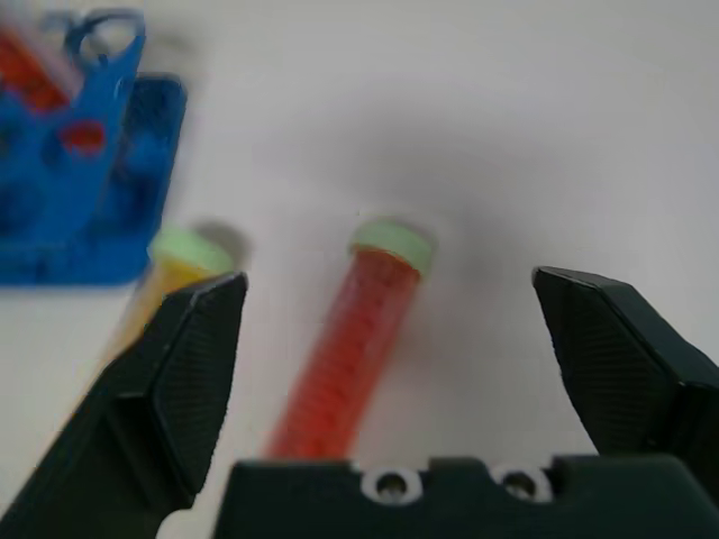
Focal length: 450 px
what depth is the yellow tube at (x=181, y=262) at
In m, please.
Roughly 0.183 meters.
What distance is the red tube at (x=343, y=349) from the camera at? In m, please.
Roughly 0.166 meters.
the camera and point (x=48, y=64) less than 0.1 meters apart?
No.
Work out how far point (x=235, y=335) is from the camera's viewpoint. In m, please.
Roughly 0.093 meters.
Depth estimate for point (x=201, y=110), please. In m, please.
Roughly 0.234 meters.
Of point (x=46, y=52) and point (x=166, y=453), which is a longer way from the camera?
Point (x=46, y=52).
